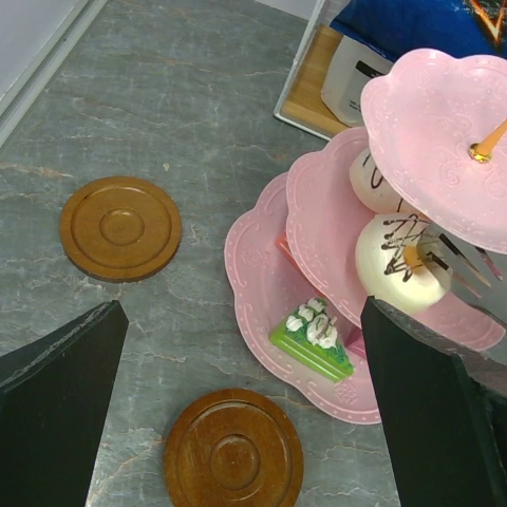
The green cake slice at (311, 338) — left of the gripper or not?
No

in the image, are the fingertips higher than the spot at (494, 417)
Yes

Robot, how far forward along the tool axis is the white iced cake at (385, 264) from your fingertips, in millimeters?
92 mm

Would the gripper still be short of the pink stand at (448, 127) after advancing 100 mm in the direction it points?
Yes

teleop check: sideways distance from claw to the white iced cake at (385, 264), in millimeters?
Right 86 mm

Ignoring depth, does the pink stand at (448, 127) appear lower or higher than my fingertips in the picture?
Higher

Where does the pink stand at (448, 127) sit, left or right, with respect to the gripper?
Right

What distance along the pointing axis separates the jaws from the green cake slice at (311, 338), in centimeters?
10.5 cm

